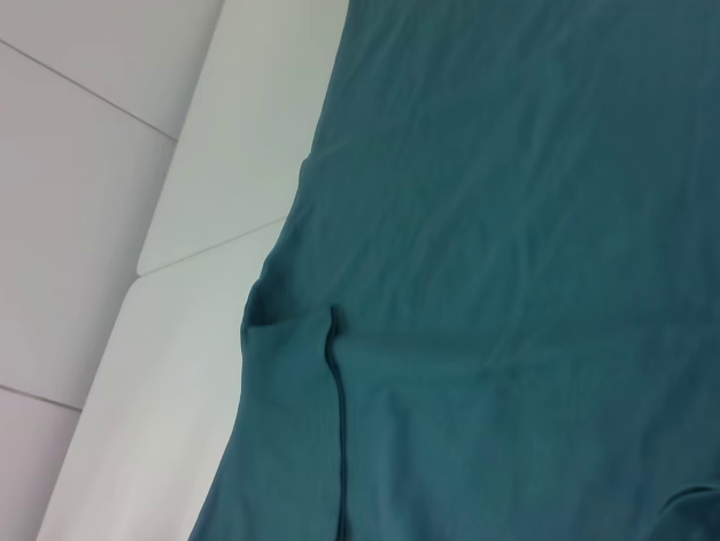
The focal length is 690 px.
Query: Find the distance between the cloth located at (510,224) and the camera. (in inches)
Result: 15.7
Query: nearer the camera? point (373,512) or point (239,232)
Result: point (373,512)
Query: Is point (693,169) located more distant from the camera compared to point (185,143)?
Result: no
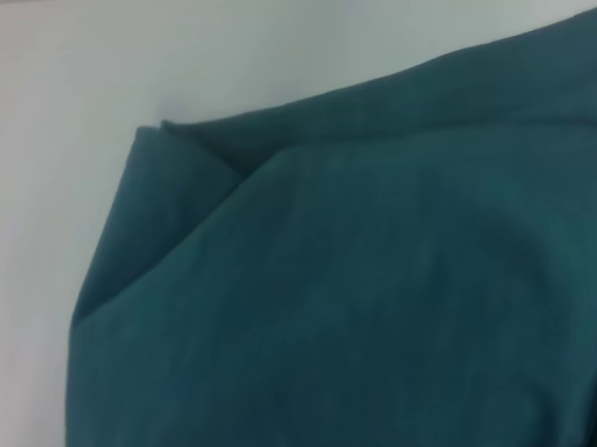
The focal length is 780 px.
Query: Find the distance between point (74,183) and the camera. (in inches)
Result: 17.8
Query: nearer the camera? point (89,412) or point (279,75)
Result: point (89,412)
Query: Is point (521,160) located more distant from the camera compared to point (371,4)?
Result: no
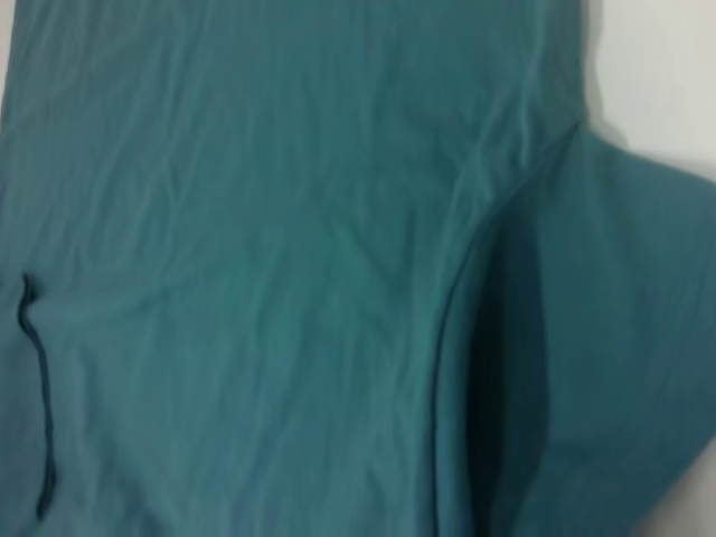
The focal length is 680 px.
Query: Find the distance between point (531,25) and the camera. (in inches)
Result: 10.3
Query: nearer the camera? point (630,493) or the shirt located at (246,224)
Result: point (630,493)
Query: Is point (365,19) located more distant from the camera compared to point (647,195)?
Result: yes
